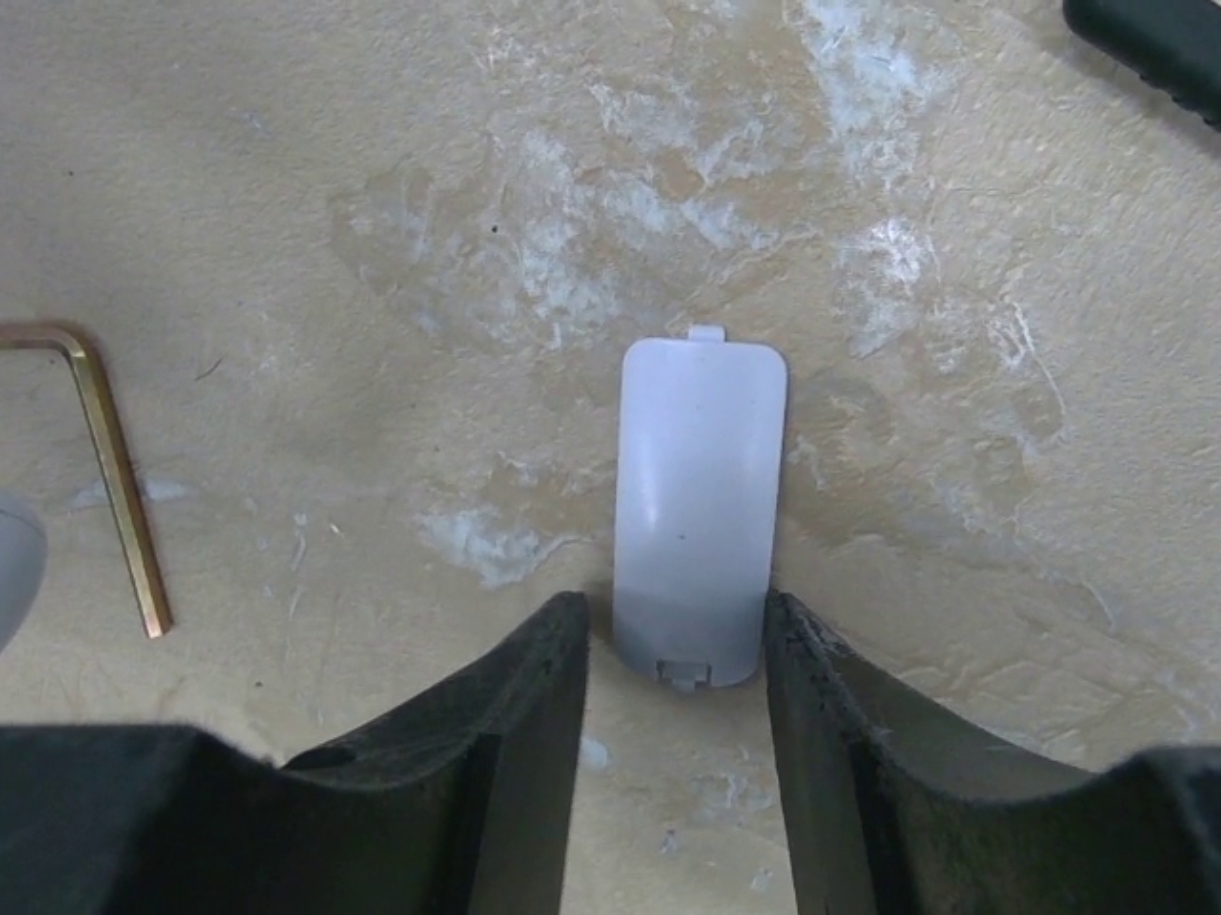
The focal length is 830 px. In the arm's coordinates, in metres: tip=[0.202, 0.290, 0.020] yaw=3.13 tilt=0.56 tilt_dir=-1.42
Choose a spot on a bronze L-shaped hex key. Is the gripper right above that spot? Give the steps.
Bronze L-shaped hex key: at (31, 334)
Where the gripper would land: (676, 606)
Offset right in the picture: about -0.114 m
Offset up in the picture: about 0.050 m
Picture right, in the arm's axes = (cos(yaw), sin(yaw)) = (cos(3.13), sin(3.13)) = (-1.000, 0.012)
Picture up, in the arm's axes = (-sin(yaw), cos(yaw)) = (-0.012, -1.000)
Move = offset right * picture right + offset up * picture up = -0.114 * (-1.000, 0.012) + 0.050 * (-0.012, -1.000) = (0.113, -0.051) m
New position = tip + move = (0.202, 0.290) + (0.113, -0.051) = (0.315, 0.239) m
Length of the move = sqrt(0.113^2 + (-0.051)^2) = 0.124 m
Lined up (within 0.02 m)? 0.124 >= 0.02, so no
